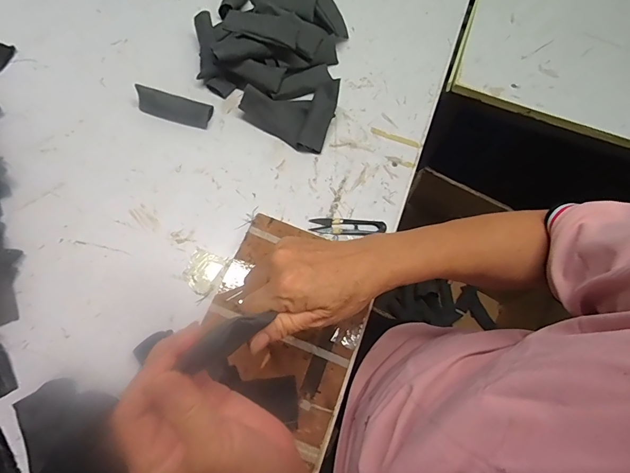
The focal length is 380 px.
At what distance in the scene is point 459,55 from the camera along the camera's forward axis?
25.28 inches

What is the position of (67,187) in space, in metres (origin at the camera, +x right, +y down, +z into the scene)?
(-0.336, -0.066, 0.515)

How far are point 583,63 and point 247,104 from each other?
57.3 cm

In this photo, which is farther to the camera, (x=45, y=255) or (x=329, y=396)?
(x=45, y=255)

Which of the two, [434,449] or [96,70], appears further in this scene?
[96,70]

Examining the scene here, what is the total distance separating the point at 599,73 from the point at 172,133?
2.370ft

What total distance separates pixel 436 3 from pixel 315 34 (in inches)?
10.20

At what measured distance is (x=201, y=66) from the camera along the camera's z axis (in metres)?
0.576

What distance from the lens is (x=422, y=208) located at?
98.0cm

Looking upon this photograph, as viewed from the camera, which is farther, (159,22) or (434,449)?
(159,22)

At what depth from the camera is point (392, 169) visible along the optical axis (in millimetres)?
553

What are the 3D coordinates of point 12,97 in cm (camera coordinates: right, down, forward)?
(-44.9, -20.7, 56.3)

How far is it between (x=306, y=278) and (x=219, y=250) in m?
0.266

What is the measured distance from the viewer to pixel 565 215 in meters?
0.320

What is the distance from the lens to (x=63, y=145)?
53.8cm

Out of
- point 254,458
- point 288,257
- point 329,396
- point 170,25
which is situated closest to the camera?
point 254,458

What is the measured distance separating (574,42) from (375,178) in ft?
1.451

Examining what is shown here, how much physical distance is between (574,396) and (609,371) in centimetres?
2.6

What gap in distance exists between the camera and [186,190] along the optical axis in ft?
1.717

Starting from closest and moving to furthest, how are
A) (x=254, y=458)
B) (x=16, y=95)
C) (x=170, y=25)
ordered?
(x=254, y=458) → (x=16, y=95) → (x=170, y=25)

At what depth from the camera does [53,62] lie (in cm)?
59.5

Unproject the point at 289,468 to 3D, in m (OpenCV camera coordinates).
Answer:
(-0.014, 0.133, 0.217)

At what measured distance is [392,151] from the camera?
0.565 m
